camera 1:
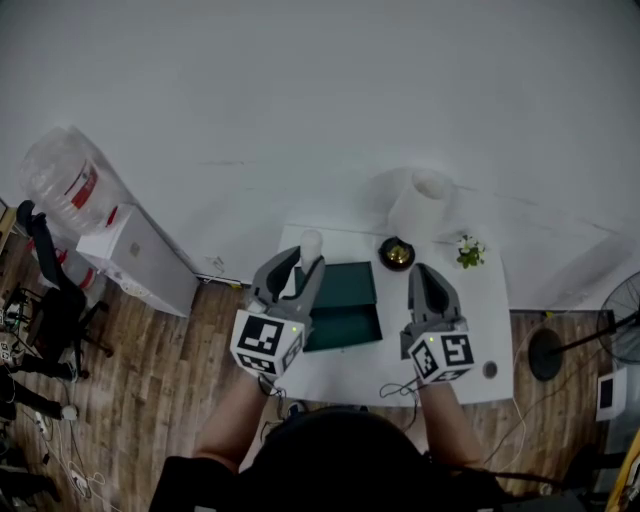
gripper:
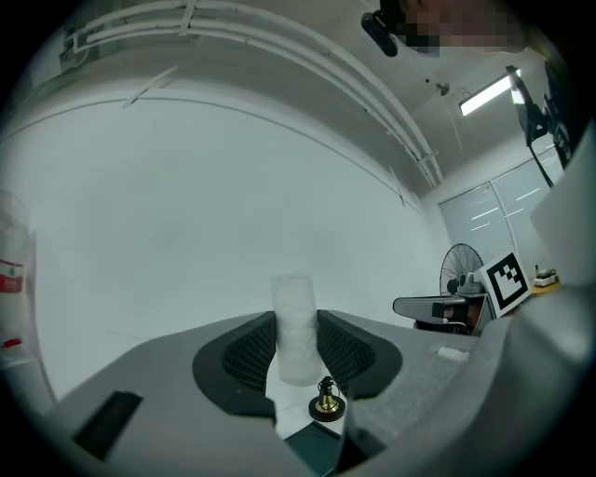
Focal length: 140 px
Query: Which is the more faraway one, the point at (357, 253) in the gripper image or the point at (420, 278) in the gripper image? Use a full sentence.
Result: Checking the point at (357, 253) in the gripper image against the point at (420, 278) in the gripper image, the farther from the camera turns out to be the point at (420, 278) in the gripper image.
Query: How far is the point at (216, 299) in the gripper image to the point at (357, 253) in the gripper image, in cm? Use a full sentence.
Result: The point at (216, 299) in the gripper image and the point at (357, 253) in the gripper image are 67.4 centimetres apart.
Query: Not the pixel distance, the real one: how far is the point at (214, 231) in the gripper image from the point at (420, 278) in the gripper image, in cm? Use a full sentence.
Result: The vector from the point at (214, 231) in the gripper image to the point at (420, 278) in the gripper image has a length of 173.7 centimetres.
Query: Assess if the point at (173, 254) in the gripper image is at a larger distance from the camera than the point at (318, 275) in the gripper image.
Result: no
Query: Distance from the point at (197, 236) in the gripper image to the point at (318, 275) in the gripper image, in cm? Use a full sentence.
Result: The distance separating the point at (318, 275) in the gripper image and the point at (197, 236) in the gripper image is roughly 46.8 centimetres.
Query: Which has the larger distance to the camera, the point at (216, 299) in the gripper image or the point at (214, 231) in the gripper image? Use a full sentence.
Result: Depth comparison of the point at (216, 299) in the gripper image and the point at (214, 231) in the gripper image: the farther is the point at (214, 231) in the gripper image.
